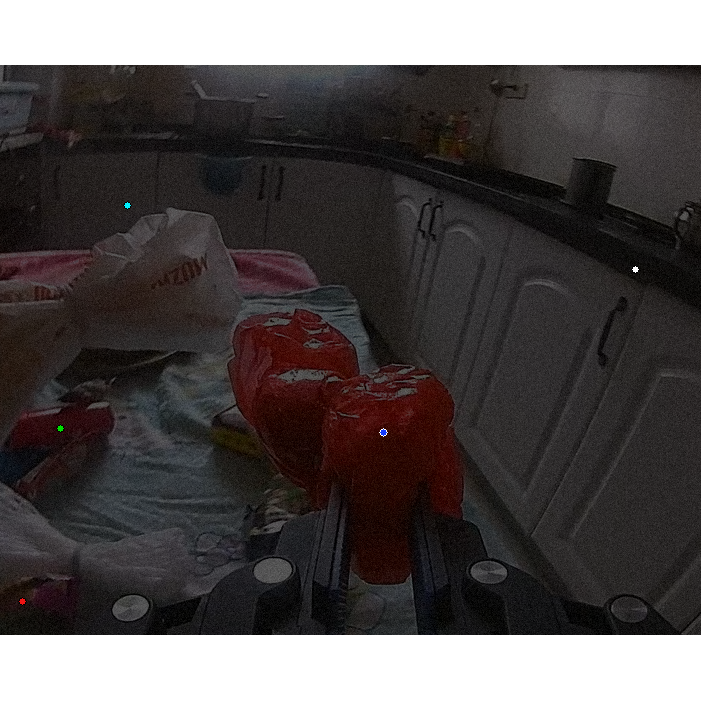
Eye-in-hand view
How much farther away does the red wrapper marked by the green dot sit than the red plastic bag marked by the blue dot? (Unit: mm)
189
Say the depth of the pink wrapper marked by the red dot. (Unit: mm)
168
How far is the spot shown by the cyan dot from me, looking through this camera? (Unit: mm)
1438
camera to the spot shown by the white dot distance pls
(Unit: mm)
639
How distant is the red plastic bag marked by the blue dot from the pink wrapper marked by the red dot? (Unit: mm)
221
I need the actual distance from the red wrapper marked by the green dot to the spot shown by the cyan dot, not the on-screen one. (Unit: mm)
1402
